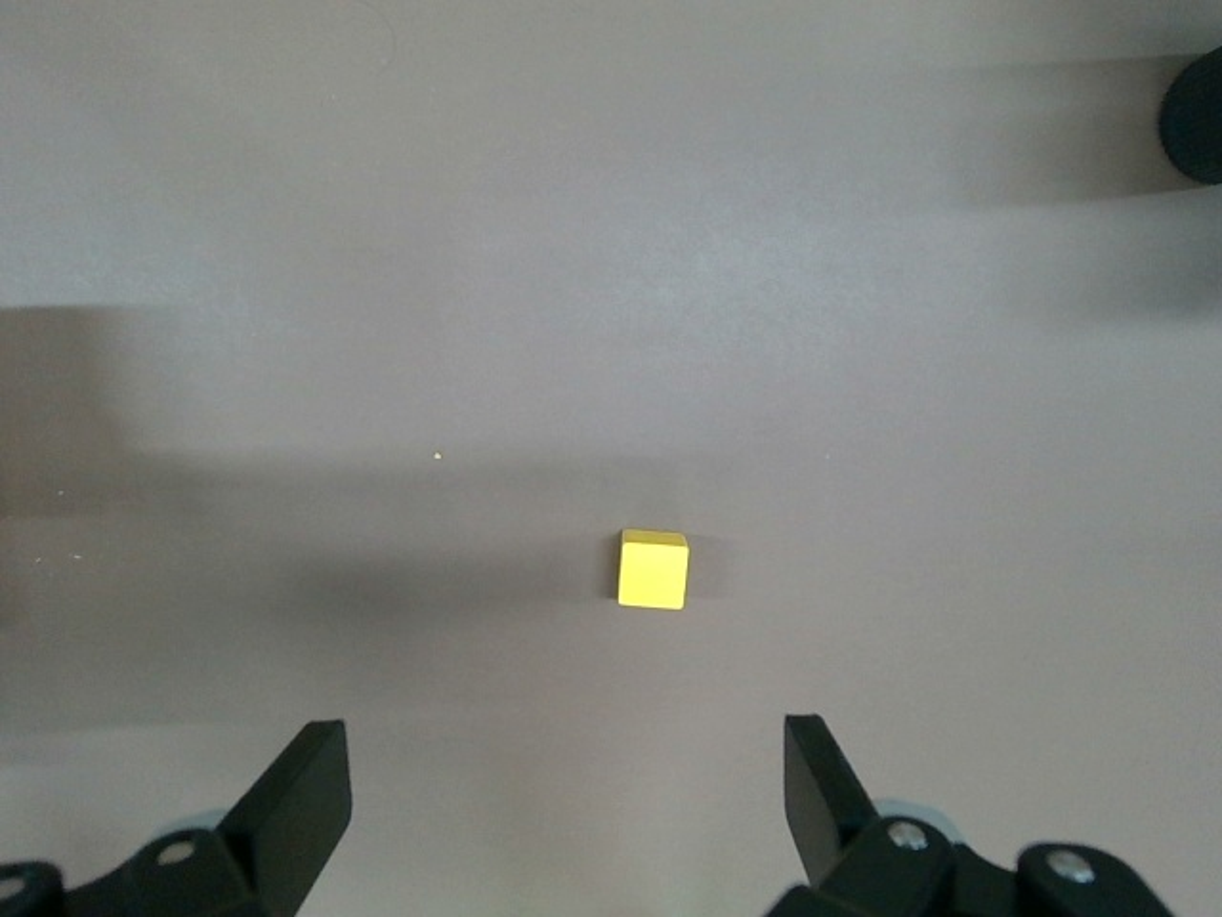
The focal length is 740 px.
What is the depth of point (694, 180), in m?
0.553
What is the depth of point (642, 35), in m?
0.538
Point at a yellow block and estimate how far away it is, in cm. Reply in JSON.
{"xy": [652, 558], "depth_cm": 54.9}
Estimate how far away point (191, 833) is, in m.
0.107
